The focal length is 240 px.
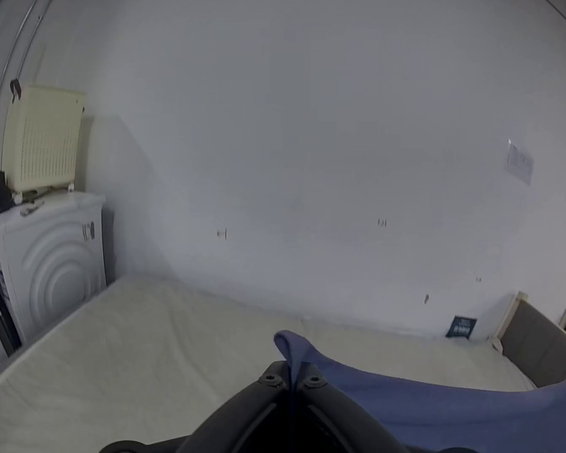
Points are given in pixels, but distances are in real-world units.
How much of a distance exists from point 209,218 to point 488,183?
1268 millimetres

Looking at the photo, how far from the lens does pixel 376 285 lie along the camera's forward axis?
3.183 ft

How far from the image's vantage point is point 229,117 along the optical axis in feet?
3.012

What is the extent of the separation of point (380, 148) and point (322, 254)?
1.605ft

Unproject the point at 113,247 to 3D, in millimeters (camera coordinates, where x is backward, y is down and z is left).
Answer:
(-1094, 85, 914)

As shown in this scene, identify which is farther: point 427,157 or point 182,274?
point 182,274

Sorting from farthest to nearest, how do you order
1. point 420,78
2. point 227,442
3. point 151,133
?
1. point 151,133
2. point 420,78
3. point 227,442

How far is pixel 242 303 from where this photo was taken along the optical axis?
1039 millimetres

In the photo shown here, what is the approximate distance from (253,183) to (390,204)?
55.5 cm

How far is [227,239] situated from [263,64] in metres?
0.751

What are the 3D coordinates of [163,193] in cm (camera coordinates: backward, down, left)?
(-100.9, -15.8, 54.0)

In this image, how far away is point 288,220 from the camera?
967 millimetres

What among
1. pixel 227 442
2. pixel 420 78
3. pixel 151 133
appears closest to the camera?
pixel 227 442

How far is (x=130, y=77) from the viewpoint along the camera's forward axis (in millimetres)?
920

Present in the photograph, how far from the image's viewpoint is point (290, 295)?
3.347ft

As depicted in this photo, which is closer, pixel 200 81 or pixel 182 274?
pixel 200 81

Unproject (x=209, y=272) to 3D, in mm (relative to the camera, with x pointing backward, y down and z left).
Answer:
(-1046, 201, 337)

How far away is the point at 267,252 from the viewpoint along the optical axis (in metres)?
1.000

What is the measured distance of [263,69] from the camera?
0.863 meters

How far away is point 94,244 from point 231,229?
0.666 m

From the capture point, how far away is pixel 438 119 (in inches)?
32.10

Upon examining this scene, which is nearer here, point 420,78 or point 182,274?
point 420,78

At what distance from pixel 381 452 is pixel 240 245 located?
991mm
